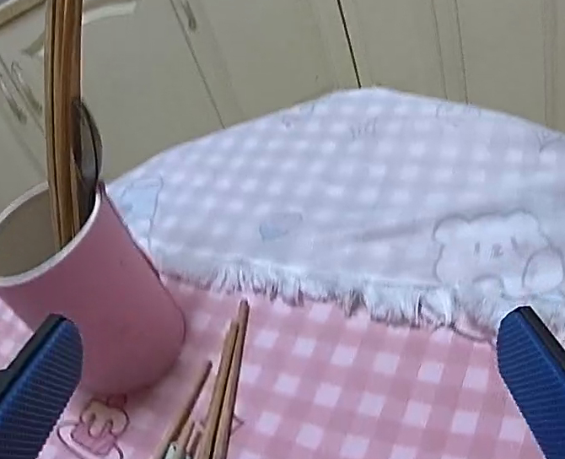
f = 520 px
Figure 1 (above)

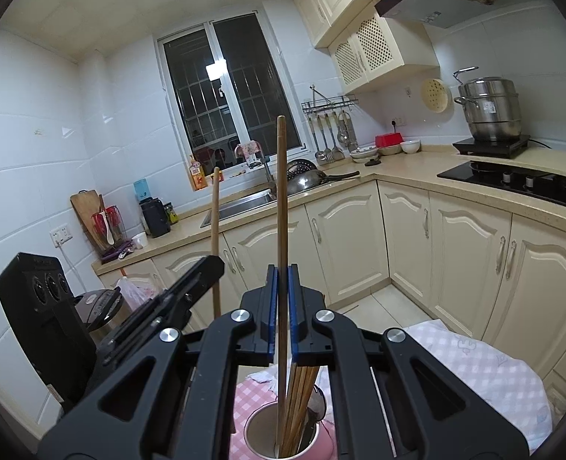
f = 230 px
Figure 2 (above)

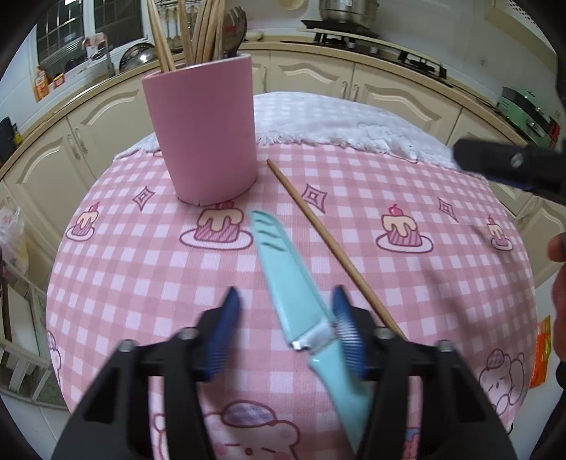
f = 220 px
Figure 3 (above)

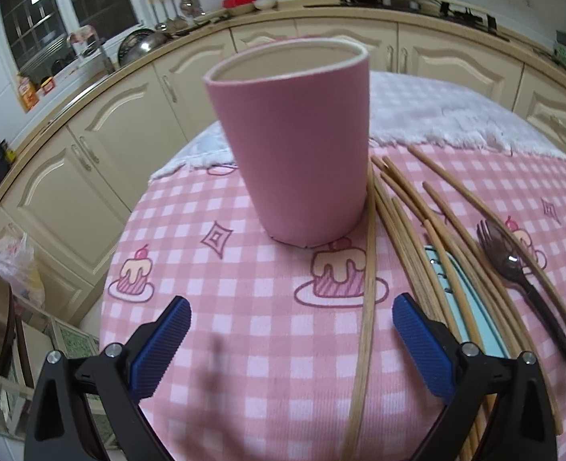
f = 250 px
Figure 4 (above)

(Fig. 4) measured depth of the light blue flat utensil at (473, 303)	11 centimeters
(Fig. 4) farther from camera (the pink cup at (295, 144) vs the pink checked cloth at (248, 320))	the pink checked cloth
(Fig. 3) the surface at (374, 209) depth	17 centimeters
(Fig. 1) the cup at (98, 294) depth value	25 centimeters
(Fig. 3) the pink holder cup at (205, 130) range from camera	12 centimeters
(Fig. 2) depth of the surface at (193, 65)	134 centimeters
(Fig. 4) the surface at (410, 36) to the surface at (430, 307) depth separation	38 centimeters
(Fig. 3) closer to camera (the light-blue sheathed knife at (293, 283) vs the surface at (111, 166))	the light-blue sheathed knife at (293, 283)
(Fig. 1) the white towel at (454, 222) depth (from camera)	31 centimeters
